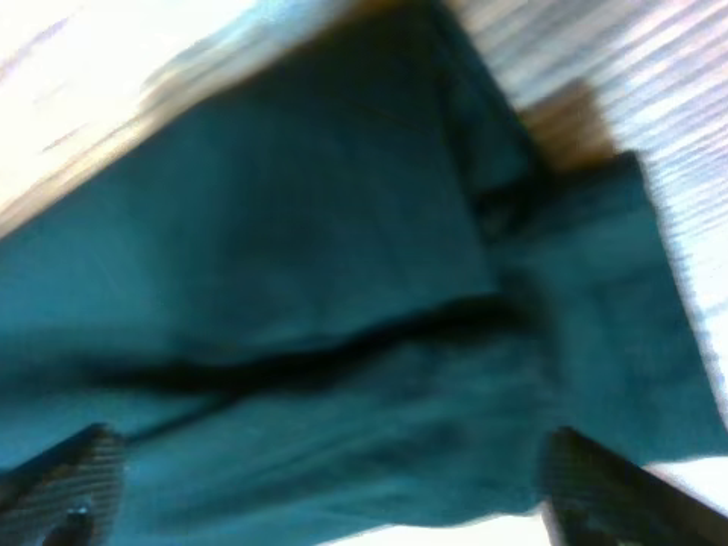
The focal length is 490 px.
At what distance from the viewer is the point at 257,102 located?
0.104 meters

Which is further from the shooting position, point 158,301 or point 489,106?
point 158,301

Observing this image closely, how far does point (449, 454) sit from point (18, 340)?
132 millimetres

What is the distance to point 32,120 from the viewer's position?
11.0 centimetres

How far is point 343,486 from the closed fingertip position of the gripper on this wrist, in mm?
63

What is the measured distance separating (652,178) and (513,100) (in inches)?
1.54

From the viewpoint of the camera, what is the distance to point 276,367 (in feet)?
0.451

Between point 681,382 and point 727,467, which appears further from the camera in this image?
point 727,467

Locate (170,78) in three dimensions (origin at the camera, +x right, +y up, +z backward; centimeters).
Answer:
(-4.2, 4.3, -10.4)

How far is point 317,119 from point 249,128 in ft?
0.049

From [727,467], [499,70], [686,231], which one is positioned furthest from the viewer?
[727,467]

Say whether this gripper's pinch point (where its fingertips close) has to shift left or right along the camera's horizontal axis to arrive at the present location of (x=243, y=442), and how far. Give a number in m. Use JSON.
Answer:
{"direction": "left", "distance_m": 0.029}

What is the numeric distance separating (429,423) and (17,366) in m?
0.126

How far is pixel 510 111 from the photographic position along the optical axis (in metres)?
0.108

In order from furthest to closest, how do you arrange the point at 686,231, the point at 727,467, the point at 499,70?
1. the point at 727,467
2. the point at 686,231
3. the point at 499,70

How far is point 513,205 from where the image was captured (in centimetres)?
11.5

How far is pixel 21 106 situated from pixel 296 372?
0.095 metres

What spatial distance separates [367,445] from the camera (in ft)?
0.473

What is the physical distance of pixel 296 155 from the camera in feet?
0.355

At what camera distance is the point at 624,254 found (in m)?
0.119

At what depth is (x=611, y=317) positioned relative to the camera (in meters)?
0.127

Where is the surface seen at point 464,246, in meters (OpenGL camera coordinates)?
(0.023, 0.006, -0.117)

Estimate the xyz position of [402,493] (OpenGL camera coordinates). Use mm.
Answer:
(11, -67, -150)

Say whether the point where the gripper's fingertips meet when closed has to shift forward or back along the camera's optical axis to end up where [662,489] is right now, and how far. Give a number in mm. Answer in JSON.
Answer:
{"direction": "back", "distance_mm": 25}

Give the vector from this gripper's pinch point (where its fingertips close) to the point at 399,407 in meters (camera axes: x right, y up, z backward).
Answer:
(0.016, -0.002, -0.039)

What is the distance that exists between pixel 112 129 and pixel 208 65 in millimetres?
29

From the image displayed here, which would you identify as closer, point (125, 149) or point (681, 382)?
point (125, 149)
